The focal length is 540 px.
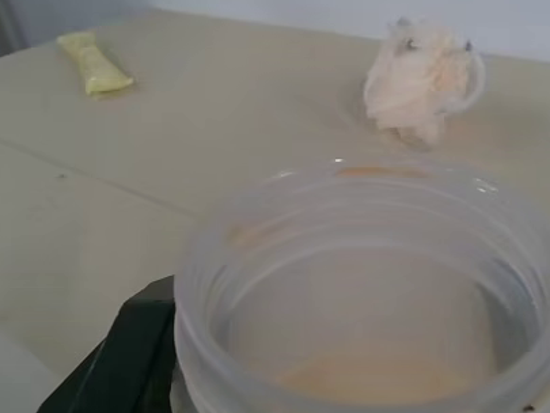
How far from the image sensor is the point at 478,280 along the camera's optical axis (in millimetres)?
78

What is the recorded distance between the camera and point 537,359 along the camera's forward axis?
63 mm

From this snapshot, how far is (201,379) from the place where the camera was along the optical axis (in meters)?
0.065

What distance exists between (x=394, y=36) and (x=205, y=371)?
35.8cm

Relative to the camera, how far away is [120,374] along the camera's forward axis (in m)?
0.063

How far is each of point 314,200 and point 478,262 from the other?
0.027 meters

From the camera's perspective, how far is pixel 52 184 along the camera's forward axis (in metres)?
0.410

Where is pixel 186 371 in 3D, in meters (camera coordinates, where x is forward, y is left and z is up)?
(0.066, 0.011, -0.020)

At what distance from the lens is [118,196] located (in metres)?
0.385

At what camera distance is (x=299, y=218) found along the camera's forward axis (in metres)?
0.085

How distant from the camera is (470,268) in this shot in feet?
0.261

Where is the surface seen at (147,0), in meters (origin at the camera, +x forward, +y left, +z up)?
(0.868, 0.194, 0.316)

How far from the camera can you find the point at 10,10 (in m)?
1.070

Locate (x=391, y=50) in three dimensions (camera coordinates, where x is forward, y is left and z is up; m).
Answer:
(0.376, -0.082, 0.109)
